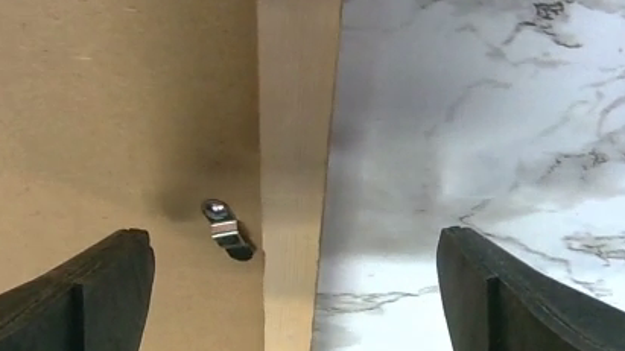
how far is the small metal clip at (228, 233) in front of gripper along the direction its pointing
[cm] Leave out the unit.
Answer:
1.4
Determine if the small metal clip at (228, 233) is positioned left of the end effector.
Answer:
Yes
